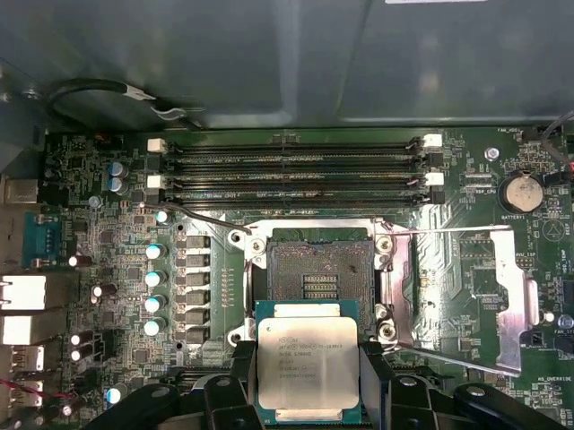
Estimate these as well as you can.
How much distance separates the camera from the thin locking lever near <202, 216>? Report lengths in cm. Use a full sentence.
In this image, the depth of the thin locking lever near <202, 216> is roughly 20.2 centimetres.
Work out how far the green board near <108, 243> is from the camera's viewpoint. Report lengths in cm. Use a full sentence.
From the lens, the green board near <108, 243> is about 20.2 centimetres away.
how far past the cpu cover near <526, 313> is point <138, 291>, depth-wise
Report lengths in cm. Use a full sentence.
Along the depth axis, point <138, 291> lies beyond the cpu cover near <526, 313> by 6.2 centimetres.
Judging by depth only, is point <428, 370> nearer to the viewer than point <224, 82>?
no
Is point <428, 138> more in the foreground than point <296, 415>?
no
